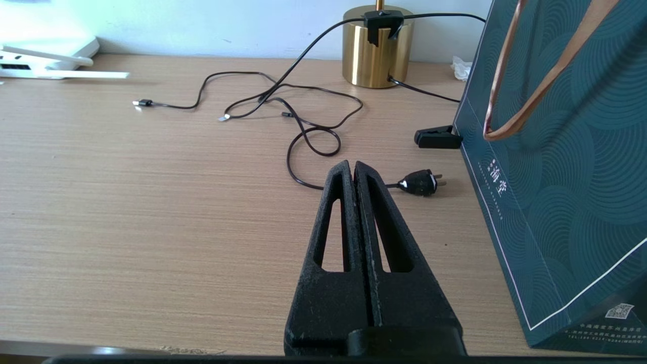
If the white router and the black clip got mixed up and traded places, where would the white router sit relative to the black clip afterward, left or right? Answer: right
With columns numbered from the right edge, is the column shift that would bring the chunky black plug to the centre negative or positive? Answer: positive
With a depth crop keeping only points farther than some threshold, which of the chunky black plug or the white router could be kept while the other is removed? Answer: the white router
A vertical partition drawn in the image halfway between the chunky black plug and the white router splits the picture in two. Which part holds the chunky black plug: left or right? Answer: right
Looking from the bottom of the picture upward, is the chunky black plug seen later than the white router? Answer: no
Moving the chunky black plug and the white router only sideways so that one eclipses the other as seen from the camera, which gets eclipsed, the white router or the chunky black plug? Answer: the white router
